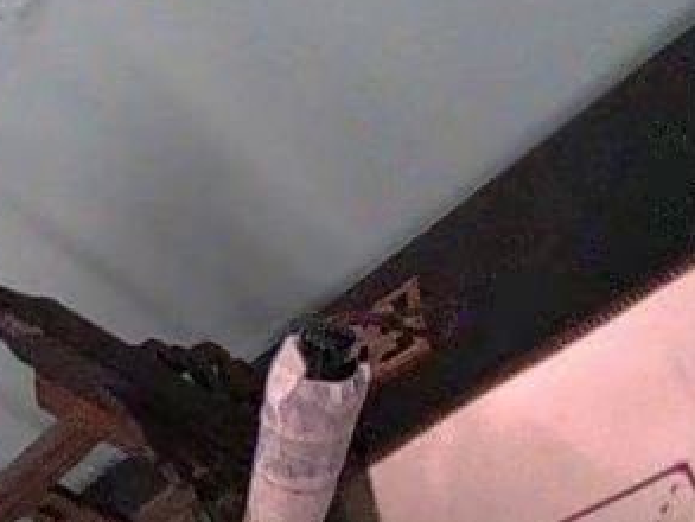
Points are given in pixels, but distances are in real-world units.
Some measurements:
How long would a straight line from the spot at pixel (x=648, y=262) to the spot at pixel (x=105, y=304) be?
Answer: Approx. 21.2 cm.
I want to know how far the spot at pixel (x=513, y=395) is from the camera.
Answer: Approx. 29.3 cm.
The spot at pixel (x=217, y=169) is how far from the spot at pixel (x=513, y=264)?
Answer: Approx. 11.1 cm.
Are the camera and the spot at pixel (x=513, y=264) separated by more than 21 cm?
Answer: Yes.
Give the 3D distance separating the spot at pixel (x=413, y=51) and the spot at pixel (x=88, y=10).
Answer: Approx. 10.9 cm.
Taking the spot at pixel (x=648, y=262) as the reference, how far behind it is the spot at pixel (x=217, y=169) in depth?
Answer: Approx. 5.9 cm.
distance camera the spot at pixel (x=105, y=304)
Answer: Approx. 38.6 cm.
